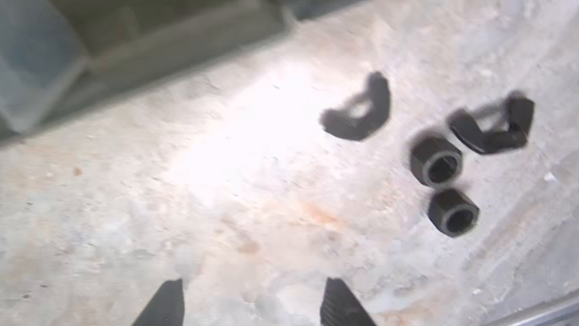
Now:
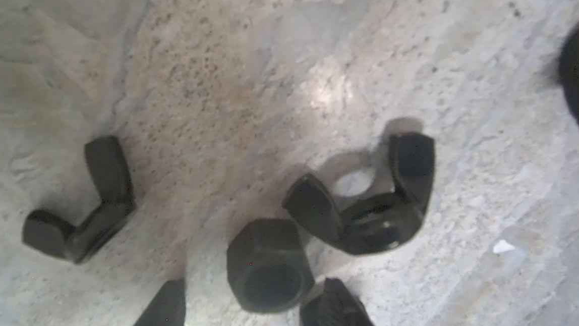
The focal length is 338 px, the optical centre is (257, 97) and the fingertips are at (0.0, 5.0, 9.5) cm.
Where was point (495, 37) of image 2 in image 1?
[570, 54]
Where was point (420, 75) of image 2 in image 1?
[531, 69]
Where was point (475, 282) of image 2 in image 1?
[529, 198]
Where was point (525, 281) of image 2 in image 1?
[557, 203]
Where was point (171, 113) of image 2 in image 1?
[411, 71]
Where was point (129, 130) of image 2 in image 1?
[390, 77]
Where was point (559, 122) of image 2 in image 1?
out of view
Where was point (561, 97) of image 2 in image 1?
out of view
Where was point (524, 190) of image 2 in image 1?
[567, 142]
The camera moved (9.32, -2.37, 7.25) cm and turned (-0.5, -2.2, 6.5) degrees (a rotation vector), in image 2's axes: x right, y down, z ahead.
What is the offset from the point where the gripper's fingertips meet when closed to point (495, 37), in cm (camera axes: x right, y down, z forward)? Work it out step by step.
Same point in image 1: (570, 54)
Lens distortion: small
With the camera's turn undone = (570, 54) rotated by (0.5, 2.2, -6.5) degrees = (588, 12)
Shift in x = 588 - 495 = 93 px
Pixels from centre = 588 - 257 = 331 px
Depth = (focal length * move right - pixels from centre * move ahead) / shift = (338 * 9.32 - 331 * 7.25) / 93 = (3150.16 - 2399.75) / 93 = 750.41 / 93 = 8.1 cm
Right of the camera = (x - centre x) * depth / focal length = (495 - 257) * 8.1 / 338 = 5.7 cm
Down from the camera = (y - centre y) * depth / focal length = (37 - 97) * 8.1 / 338 = -1.4 cm
Offset = (right, down, depth) - fingertips = (5.7, -1.4, 8.1) - (0.0, 5.0, 9.5) = (5.7, -6.4, -1.4) cm
Is that point where the fingertips would close? no
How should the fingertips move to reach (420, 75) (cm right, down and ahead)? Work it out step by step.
Same point in image 1: (531, 69)
Lens distortion: small
With the camera's turn undone = (531, 69) rotated by (0.5, 2.2, -6.5) degrees = (548, 32)
Shift in x = 548 - 420 = 128 px
Pixels from centre = 548 - 257 = 291 px
Depth = (focal length * move right - pixels from centre * move ahead) / shift = (338 * 9.32 - 291 * 7.25) / 128 = (3150.16 - 2109.75) / 128 = 1040.41 / 128 = 8.1 cm
Right of the camera = (x - centre x) * depth / focal length = (420 - 257) * 8.1 / 338 = 3.9 cm
Down from the camera = (y - centre y) * depth / focal length = (75 - 97) * 8.1 / 338 = -0.5 cm
Offset = (right, down, depth) - fingertips = (3.9, -0.5, 8.1) - (0.0, 5.0, 9.5) = (3.9, -5.5, -1.4) cm
Is that point where the fingertips would close? no
